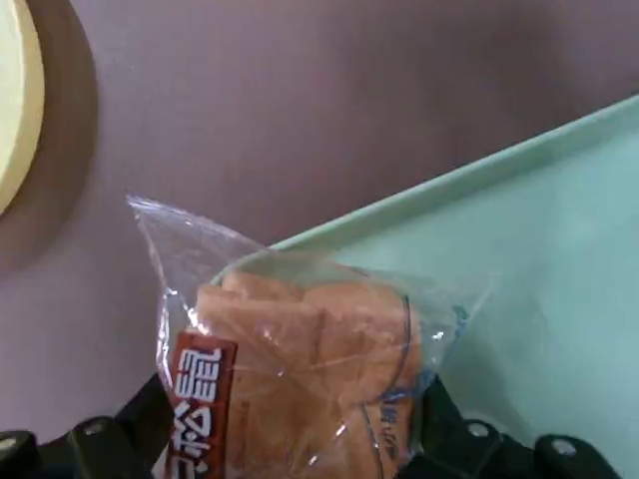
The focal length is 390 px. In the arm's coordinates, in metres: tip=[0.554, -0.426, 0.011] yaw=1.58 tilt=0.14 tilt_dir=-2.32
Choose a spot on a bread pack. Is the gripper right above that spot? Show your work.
Bread pack: at (300, 370)
Going straight down, the gripper lands at: (300, 370)
Offset right in the picture ≈ 0.007 m
Offset up in the picture ≈ 0.014 m
Picture right, in the arm's axes = (cos(yaw), sin(yaw)) = (cos(1.58), sin(1.58)) = (-0.009, 1.000)
Picture up, in the arm's axes = (-sin(yaw), cos(yaw)) = (-1.000, -0.009)
Move = offset right × picture right + offset up × picture up = 0.007 × (-0.009, 1.000) + 0.014 × (-1.000, -0.009) = (-0.014, 0.007) m
New position = tip + move = (0.554, -0.426) + (-0.014, 0.007) = (0.540, -0.419) m
Distance to move = √((-0.014)² + 0.007²) = 0.016 m
Lined up (within 0.02 m)? 0.016 < 0.02, so yes
